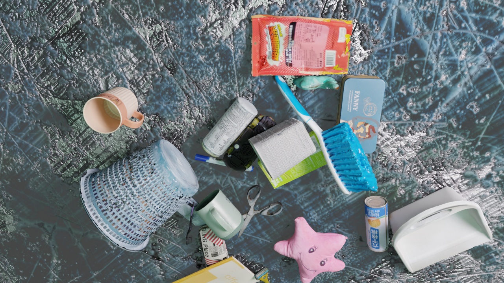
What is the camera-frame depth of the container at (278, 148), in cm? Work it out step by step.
Edges: (258, 159), (307, 131)
Actual size across the view ≈ 12.2 cm
Size in pixels = √((307 − 258)² + (159 − 131)²) = 56 px
Focal length ≈ 360 px
Distance from the camera = focal length × actual size / size in pixels = 360 × 12.2 / 56 = 78.4 cm
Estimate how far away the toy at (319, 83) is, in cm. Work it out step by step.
Edges: (293, 83), (337, 82)
Actual size across the view ≈ 9.2 cm
Size in pixels = √((337 − 293)² + (83 − 82)²) = 44 px
Distance from the camera = focal length × actual size / size in pixels = 360 × 9.2 / 44 = 75.3 cm
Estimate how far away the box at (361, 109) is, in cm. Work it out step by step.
Edges: (378, 77), (366, 153)
Actual size across the view ≈ 17.0 cm
Size in pixels = √((378 − 366)² + (153 − 77)²) = 77 px
Distance from the camera = focal length × actual size / size in pixels = 360 × 17.0 / 77 = 79.5 cm
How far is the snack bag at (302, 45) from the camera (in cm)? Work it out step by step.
Edges: (251, 45), (350, 45)
Actual size across the view ≈ 20.6 cm
Size in pixels = 350 − 251 = 99 px
Distance from the camera = focal length × actual size / size in pixels = 360 × 20.6 / 99 = 74.9 cm
